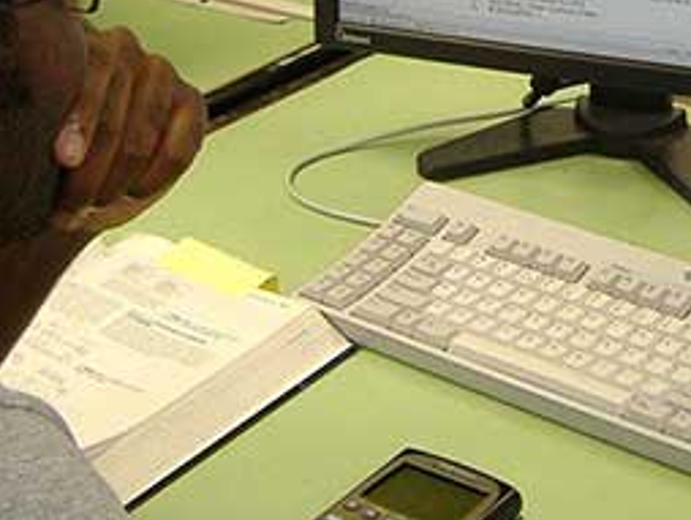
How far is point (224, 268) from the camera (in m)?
1.441
